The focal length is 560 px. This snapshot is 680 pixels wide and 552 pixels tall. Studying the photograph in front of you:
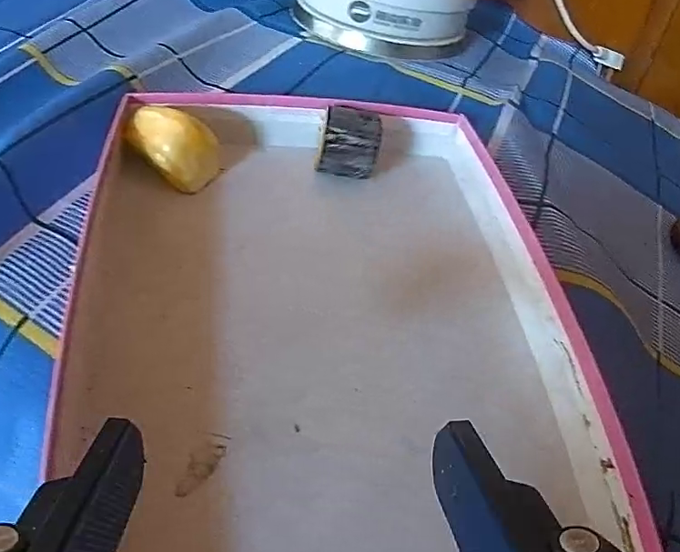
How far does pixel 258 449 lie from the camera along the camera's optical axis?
18.3cm

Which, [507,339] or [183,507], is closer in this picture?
[183,507]

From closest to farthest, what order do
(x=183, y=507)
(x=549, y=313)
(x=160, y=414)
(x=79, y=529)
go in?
1. (x=79, y=529)
2. (x=183, y=507)
3. (x=160, y=414)
4. (x=549, y=313)

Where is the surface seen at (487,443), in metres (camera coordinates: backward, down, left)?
(-0.202, 0.063, -0.057)

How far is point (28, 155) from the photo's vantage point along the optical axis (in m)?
0.235

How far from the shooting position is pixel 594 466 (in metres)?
0.188

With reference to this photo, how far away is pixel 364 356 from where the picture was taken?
218 mm

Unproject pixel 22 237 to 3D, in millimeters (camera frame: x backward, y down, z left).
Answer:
(-226, -18, 145)

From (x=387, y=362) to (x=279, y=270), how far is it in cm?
6.2

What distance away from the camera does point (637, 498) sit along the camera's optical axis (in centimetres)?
16.5

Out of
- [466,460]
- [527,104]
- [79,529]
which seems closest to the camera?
[79,529]

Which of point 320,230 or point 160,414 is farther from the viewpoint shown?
point 320,230

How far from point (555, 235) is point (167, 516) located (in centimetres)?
22.7

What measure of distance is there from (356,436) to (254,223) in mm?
113

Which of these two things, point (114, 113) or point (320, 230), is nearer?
point (320, 230)

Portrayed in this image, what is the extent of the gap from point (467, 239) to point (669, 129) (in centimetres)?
34.7

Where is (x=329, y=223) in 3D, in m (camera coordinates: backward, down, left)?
(-0.267, -0.025, 0.005)

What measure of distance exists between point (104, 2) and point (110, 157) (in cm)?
23.1

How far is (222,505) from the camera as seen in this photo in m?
0.167

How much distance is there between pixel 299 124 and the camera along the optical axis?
29.6 centimetres

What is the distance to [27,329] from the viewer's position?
0.642 ft

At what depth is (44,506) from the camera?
7.7cm

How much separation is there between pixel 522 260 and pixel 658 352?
98mm
